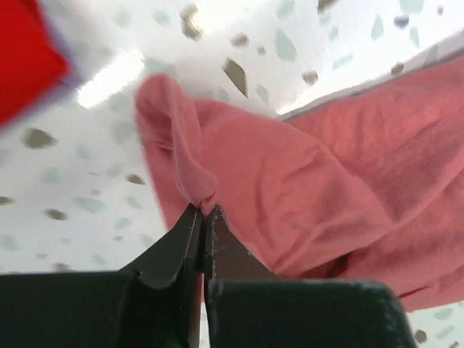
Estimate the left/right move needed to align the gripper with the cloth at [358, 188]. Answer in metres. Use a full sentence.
The lateral move that lines the hand up with the cloth at [358, 188] is 0.109 m right.

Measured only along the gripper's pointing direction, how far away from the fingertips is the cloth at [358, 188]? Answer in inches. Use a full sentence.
Along where the gripper points, the separation between its tips and the cloth at [358, 188] is 2.2 in.

